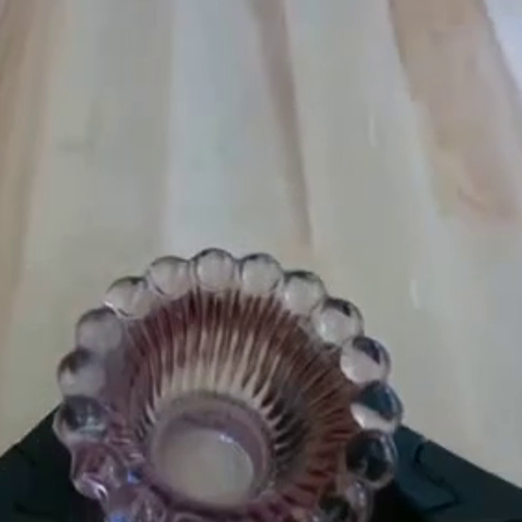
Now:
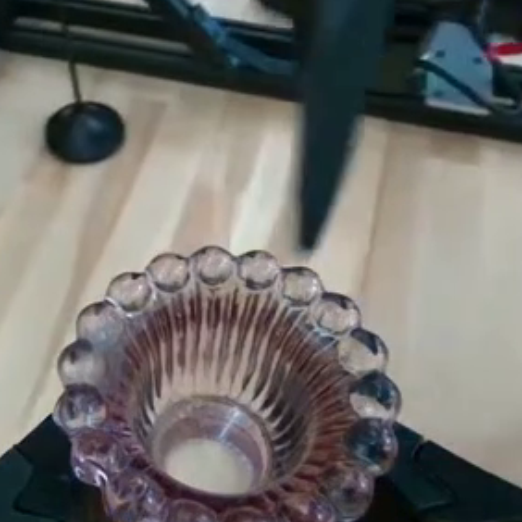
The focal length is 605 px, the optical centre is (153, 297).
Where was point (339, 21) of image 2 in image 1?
moved
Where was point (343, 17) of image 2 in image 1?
moved
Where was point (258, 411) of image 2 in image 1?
moved
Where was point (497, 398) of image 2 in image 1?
out of view
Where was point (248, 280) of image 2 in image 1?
moved
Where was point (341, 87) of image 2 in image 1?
moved
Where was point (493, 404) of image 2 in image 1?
out of view
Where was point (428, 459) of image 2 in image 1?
on the gripper
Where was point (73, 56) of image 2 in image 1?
out of view
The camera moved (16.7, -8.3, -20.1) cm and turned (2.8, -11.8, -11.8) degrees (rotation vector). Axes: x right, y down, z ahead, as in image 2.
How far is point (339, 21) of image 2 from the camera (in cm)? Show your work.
In image 1: it moved, so can't triangulate
Depth ≈ 9.8 cm
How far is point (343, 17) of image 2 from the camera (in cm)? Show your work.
In image 1: it moved, so can't triangulate
Depth ≈ 9.8 cm
